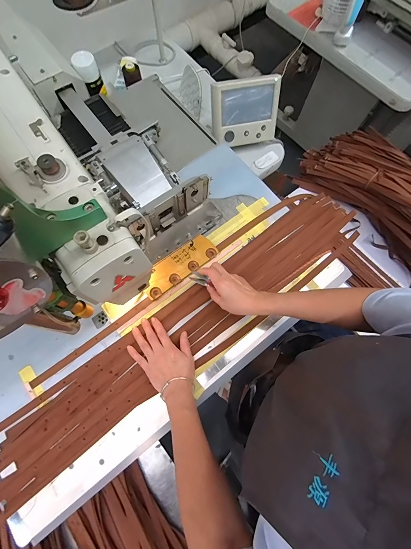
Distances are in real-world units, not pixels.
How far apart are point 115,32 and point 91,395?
1.92 m

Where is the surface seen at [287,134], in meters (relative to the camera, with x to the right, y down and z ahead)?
(0.543, -0.929, 1.719)

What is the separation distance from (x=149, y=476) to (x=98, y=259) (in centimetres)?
67.1

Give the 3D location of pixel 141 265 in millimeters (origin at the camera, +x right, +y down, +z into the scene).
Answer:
(-92, -13, 373)

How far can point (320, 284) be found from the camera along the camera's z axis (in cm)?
59.9

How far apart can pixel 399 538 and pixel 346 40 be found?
4.729 feet

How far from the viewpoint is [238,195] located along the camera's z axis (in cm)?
65.9

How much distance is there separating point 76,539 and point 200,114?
1240 millimetres

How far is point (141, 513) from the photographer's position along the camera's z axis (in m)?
0.63

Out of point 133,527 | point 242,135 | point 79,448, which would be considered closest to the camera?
point 79,448

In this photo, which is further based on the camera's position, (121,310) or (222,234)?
(222,234)

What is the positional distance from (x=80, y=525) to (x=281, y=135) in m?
2.09

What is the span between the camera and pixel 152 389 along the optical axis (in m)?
0.50

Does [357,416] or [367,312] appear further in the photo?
[367,312]

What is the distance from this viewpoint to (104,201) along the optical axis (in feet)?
1.17

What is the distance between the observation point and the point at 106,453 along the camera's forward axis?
0.48 m

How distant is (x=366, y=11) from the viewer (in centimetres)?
108.9

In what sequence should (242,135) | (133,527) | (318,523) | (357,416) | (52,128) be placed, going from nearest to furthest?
(318,523), (357,416), (52,128), (133,527), (242,135)

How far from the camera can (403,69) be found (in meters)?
1.00

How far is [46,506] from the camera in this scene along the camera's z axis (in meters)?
0.45

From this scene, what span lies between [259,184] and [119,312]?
465 mm

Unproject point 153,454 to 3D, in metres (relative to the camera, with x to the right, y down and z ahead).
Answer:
(-0.141, 0.491, 0.706)
